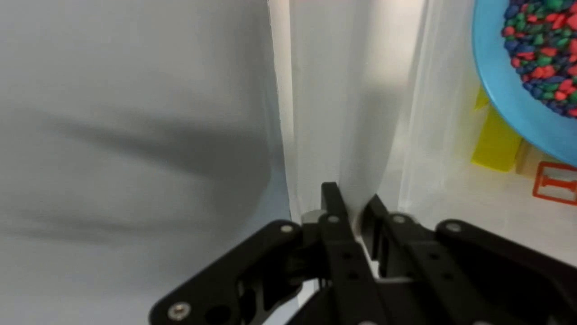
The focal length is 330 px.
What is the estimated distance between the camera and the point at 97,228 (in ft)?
0.996

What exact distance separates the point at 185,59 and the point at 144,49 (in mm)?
39

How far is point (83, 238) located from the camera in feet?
0.980

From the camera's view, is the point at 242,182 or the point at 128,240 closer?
the point at 128,240

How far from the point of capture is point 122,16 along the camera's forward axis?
10.82 inches

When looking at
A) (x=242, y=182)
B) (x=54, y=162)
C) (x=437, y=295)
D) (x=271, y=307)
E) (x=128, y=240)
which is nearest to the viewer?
(x=437, y=295)

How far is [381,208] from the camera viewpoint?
0.139 metres

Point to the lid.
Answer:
(367, 149)

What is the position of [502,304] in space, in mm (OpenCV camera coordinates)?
(67, 44, 104)

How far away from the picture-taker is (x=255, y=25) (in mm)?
375

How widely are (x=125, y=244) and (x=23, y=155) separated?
0.120m

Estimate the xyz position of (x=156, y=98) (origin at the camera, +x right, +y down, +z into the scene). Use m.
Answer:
(-0.124, -0.061, 0.307)

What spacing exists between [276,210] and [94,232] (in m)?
0.232

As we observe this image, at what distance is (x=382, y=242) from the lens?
5.13 inches

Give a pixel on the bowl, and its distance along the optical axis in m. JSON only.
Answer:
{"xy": [518, 117], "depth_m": 0.216}

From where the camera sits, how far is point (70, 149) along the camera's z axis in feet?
0.893

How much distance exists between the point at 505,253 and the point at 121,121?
0.963 feet

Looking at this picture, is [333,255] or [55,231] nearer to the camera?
[333,255]

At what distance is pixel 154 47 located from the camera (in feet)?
0.974
